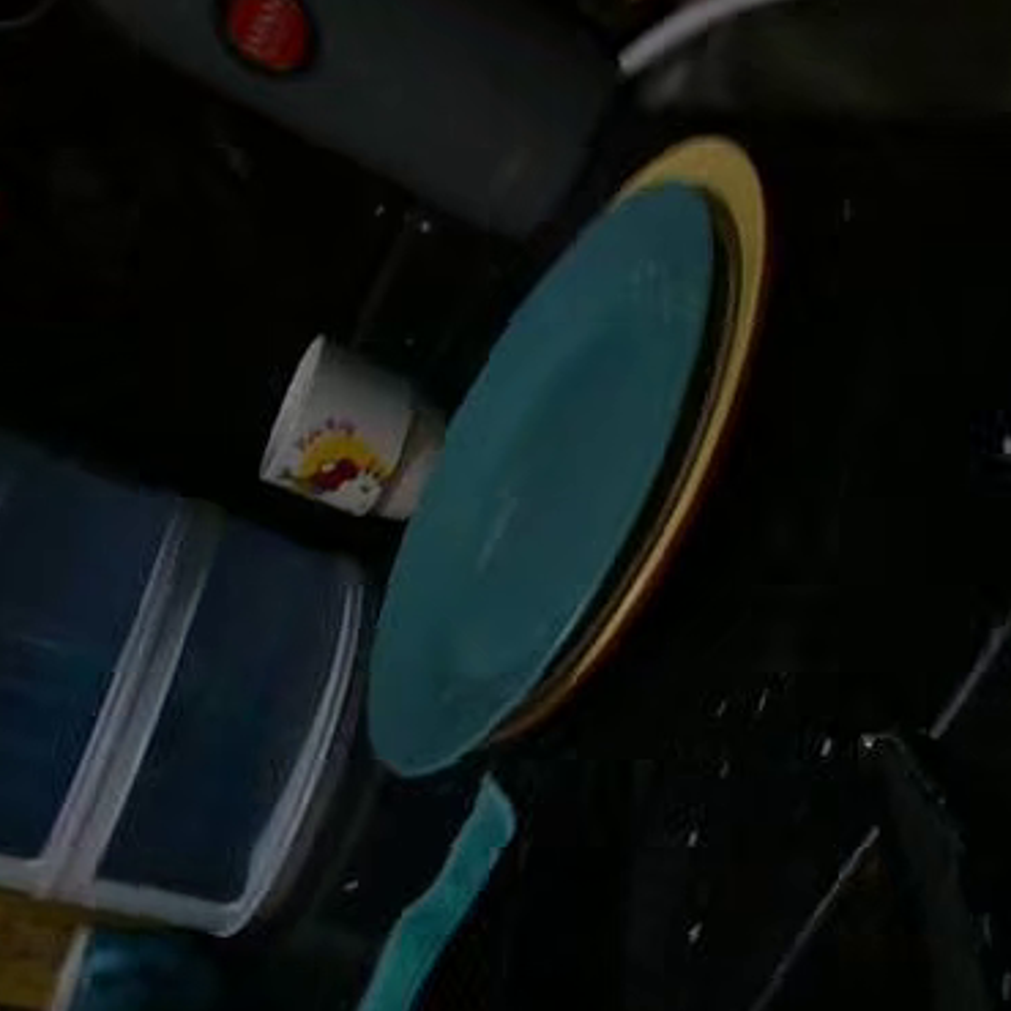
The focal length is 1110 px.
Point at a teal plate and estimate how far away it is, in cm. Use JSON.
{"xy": [542, 476], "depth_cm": 40.5}
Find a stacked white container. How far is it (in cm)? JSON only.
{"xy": [66, 695], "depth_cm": 51.4}
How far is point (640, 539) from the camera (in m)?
0.29
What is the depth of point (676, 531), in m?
0.28
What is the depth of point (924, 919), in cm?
8.4
